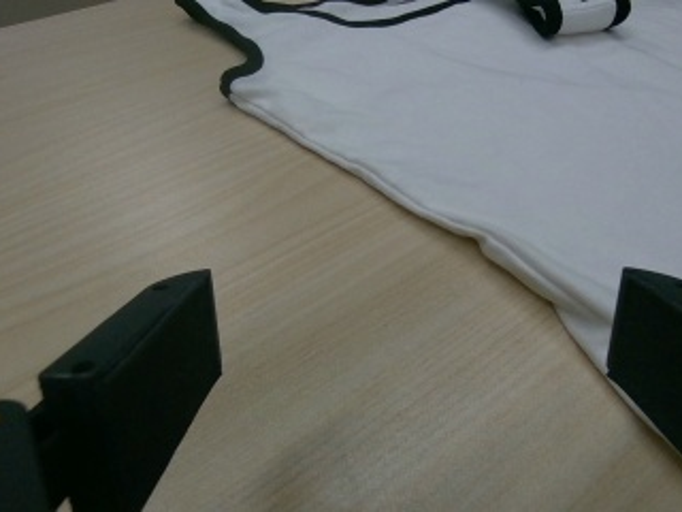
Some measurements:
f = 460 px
> Find the distance between the surface at [58, 180] and the surface at [427, 210]. Tell me briefly.
roughly 17.0 cm
> Which one's nearer, the surface at [58, 180] or the surface at [216, 80]? Answer in a sentence.
I'd say the surface at [58, 180].
> which one is more distant the surface at [65, 348] or the surface at [412, 26]
Tell me briefly.
Probably the surface at [412, 26].
> How far does the camera sit from the surface at [427, 210]? Answer in a sentence.
It's 17.5 cm away.
